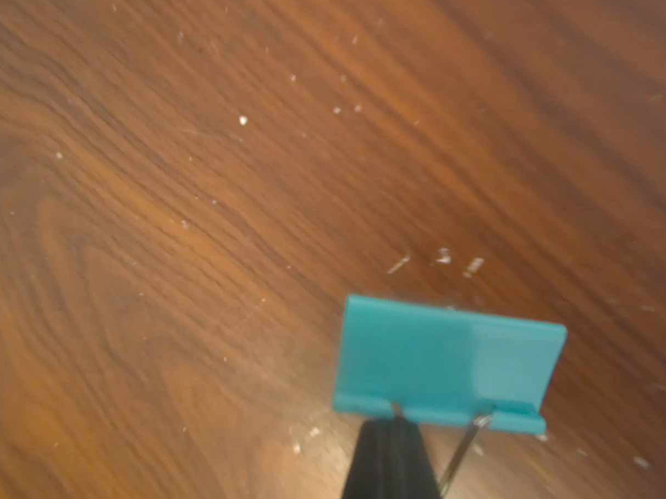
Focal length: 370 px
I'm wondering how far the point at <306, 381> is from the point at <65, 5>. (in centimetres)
18.1 centimetres.
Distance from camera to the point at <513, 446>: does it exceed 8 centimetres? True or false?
True.
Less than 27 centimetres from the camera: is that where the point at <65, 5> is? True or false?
True.
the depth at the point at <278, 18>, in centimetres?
14.3 centimetres.
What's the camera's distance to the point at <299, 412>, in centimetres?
13.5 centimetres.
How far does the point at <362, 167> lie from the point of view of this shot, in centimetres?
13.4 centimetres.
